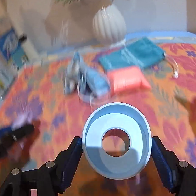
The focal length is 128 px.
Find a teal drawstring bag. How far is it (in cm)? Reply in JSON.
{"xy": [132, 55], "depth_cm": 25.9}
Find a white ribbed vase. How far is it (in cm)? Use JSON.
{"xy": [109, 22], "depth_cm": 26.8}
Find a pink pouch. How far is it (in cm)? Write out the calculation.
Pixel: (127, 81)
Endpoints: (110, 82), (144, 76)
Span in the image = sqrt((144 - 110)^2 + (82 - 76)^2) = 35 px
Physical span ≈ 5.4 cm
Depth = focal length * physical span / span in the image = 128 * 5.4 / 35 = 19.7 cm
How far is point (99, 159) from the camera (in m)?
0.104
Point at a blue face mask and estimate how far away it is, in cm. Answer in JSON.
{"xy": [95, 81], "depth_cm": 19.8}
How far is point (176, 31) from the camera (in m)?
0.340
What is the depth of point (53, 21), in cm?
37.2
